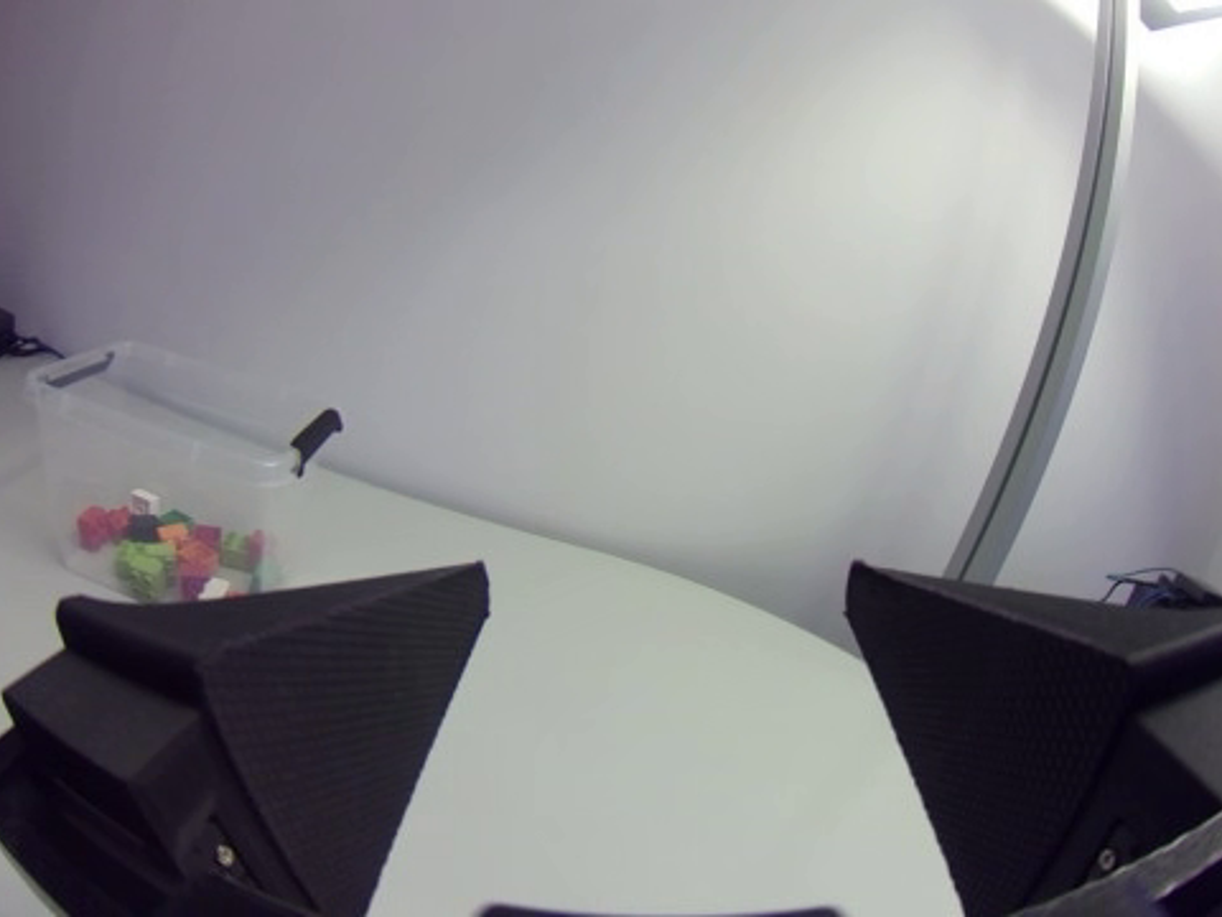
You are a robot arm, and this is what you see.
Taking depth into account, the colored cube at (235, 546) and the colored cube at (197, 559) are 4.5 centimetres apart.
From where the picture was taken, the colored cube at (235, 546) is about 32.9 centimetres away.
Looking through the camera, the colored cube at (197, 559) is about 32.3 centimetres away.
